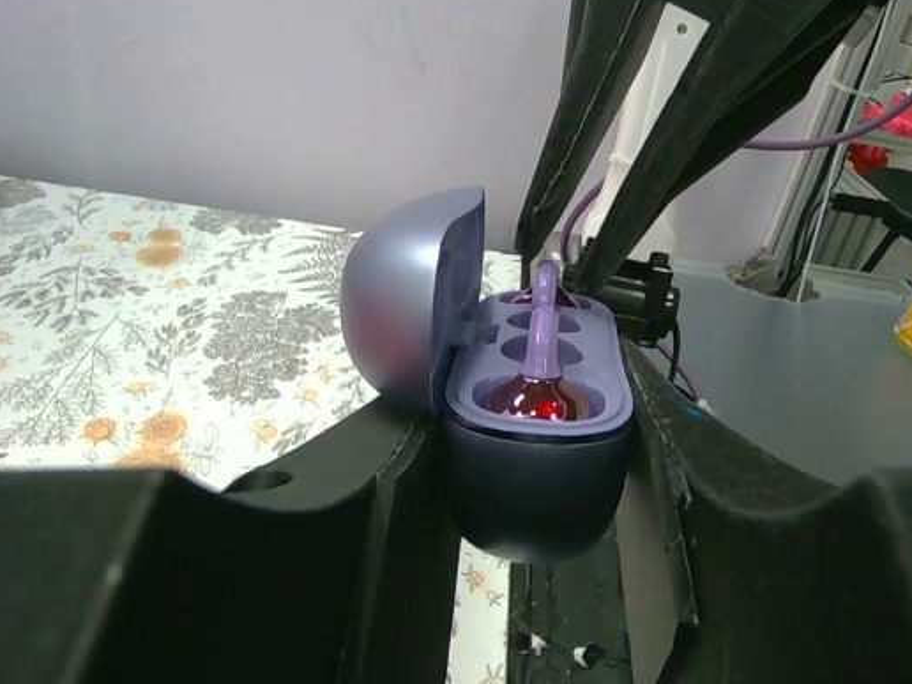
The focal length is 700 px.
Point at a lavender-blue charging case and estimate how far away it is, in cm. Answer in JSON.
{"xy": [534, 485], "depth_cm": 8.9}
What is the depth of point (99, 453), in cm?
44.1
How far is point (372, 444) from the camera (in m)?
0.085
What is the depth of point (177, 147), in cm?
75.9
